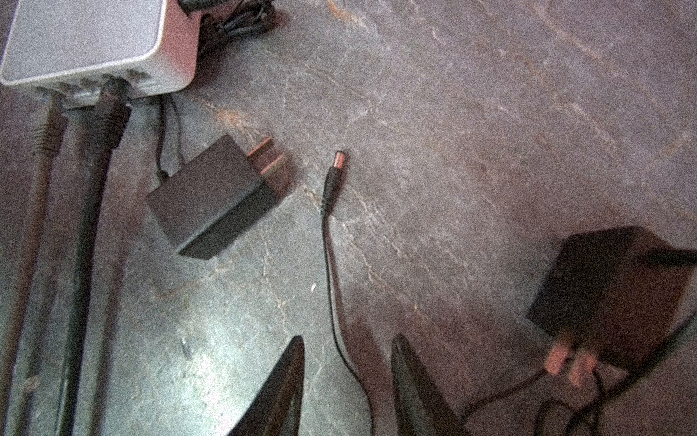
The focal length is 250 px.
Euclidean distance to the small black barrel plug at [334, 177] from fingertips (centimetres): 8
